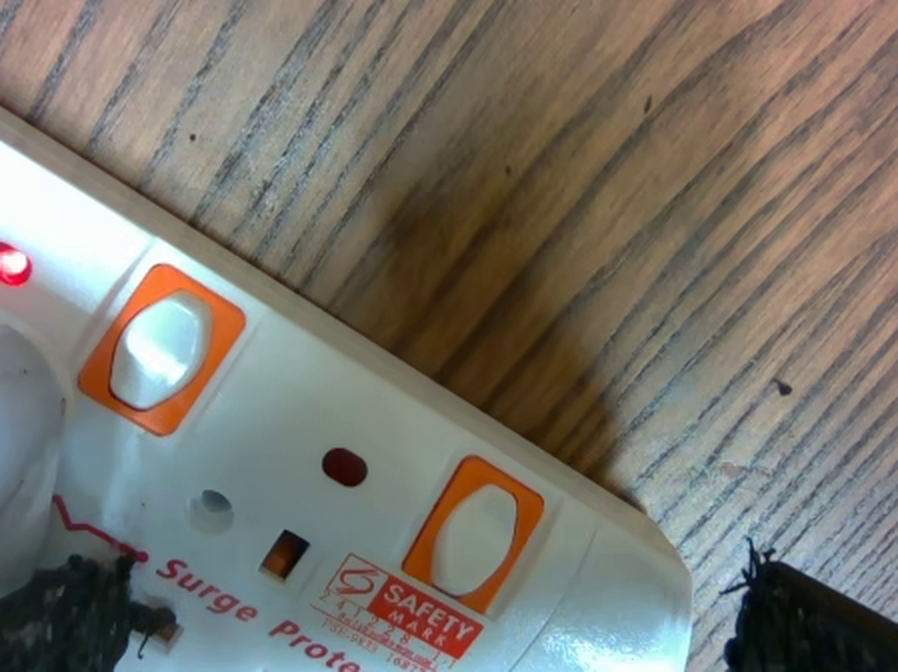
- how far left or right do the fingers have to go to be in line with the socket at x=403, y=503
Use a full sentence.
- With respect to the gripper tips, the lateral displacement of the socket at x=403, y=503 is 0.5 cm left.
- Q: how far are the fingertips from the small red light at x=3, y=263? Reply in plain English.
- Distance from the fingertips to the small red light at x=3, y=263: 7.7 cm.
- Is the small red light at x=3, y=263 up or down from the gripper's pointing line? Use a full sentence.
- In the gripper's own frame, the vertical direction toward the small red light at x=3, y=263 is up.
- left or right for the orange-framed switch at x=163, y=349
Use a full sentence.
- Compared with the jaws, the orange-framed switch at x=163, y=349 is off to the left.
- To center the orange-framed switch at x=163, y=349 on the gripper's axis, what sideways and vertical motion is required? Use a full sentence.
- The in-plane displacement from the gripper axis to the orange-framed switch at x=163, y=349 amounts to 4.0 cm left and 3.3 cm up.
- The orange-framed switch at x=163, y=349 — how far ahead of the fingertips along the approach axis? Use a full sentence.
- The remaining forward travel before the fingers are even with the orange-framed switch at x=163, y=349 is 1.5 cm.
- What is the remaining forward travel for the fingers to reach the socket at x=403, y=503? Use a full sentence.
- The approach-axis offset between the TCP and the socket at x=403, y=503 is 1.0 cm.
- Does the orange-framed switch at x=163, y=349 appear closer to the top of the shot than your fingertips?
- Yes.
